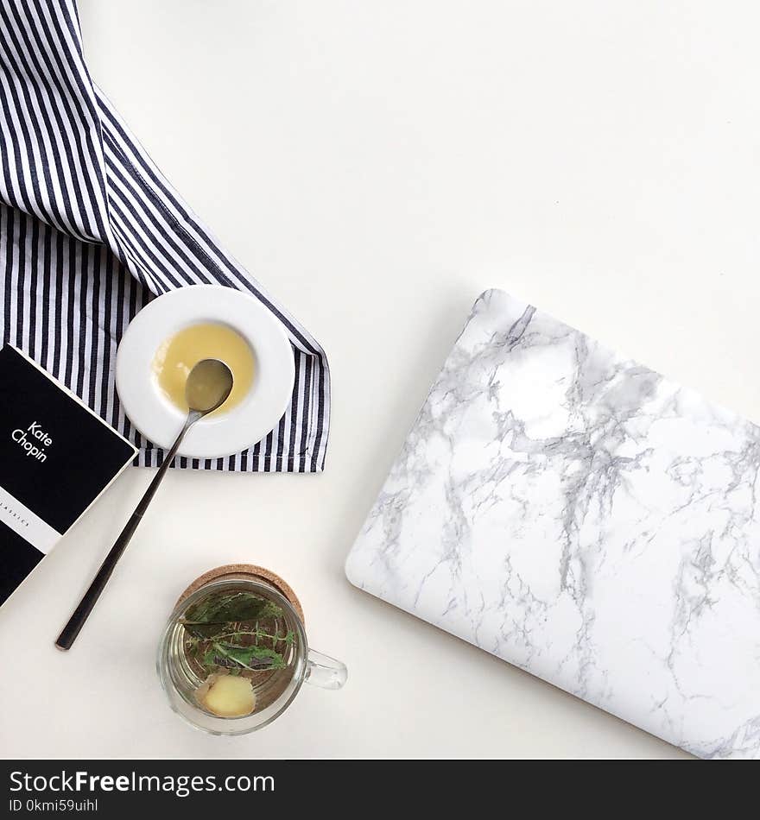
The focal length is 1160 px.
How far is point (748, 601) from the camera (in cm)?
78.6
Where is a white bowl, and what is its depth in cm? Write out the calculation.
Location: (221, 423)
Edge pixels: (116, 361), (294, 380)
Size in the image = √((294 − 116)² + (380 − 361)²) = 179 px
Physical size ≈ 11.7 cm
Depth = focal length × physical size / size in the image = 1160 × 11.7 / 179 = 75.8 cm
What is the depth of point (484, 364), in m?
0.788
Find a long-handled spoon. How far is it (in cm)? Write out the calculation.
Location: (200, 403)
Edge pixels: (63, 646), (221, 362)
Size in the image = √((221 − 63)² + (646 − 362)²) = 325 px
Physical size ≈ 21.3 cm
Depth = focal length × physical size / size in the image = 1160 × 21.3 / 325 = 76.0 cm
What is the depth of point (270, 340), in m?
0.761
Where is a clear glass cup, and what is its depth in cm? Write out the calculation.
Location: (260, 677)
Edge pixels: (158, 656), (345, 666)
Size in the image = √((345 − 158)² + (666 − 656)²) = 187 px
Physical size ≈ 11.9 cm
Depth = focal length × physical size / size in the image = 1160 × 11.9 / 187 = 73.8 cm
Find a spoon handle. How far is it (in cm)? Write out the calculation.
Location: (119, 546)
Edge pixels: (60, 648), (195, 412)
Size in the image = √((195 − 60)² + (648 − 412)²) = 272 px
Physical size ≈ 17.9 cm
Depth = focal length × physical size / size in the image = 1160 × 17.9 / 272 = 76.3 cm
